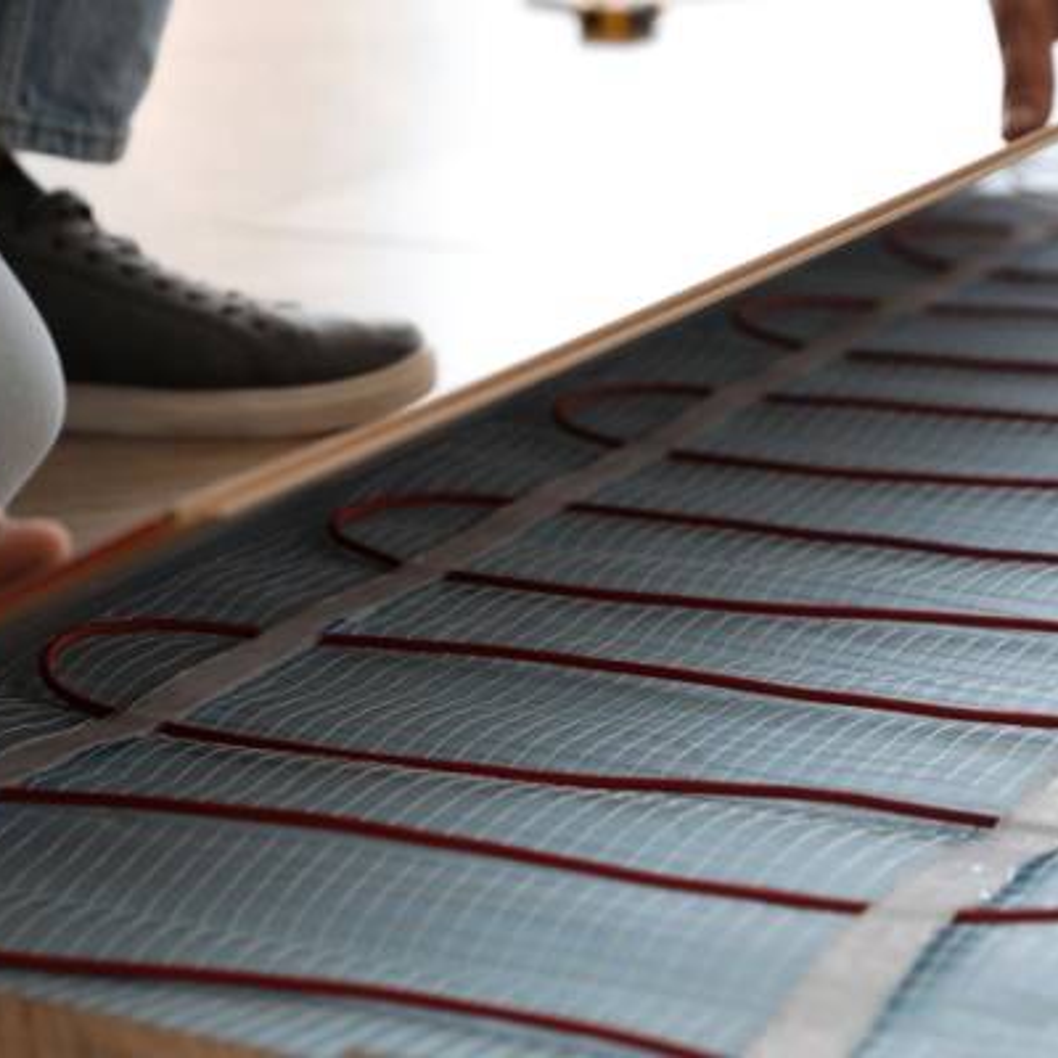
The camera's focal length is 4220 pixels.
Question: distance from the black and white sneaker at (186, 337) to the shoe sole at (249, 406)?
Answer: Just about 0.05 metres.

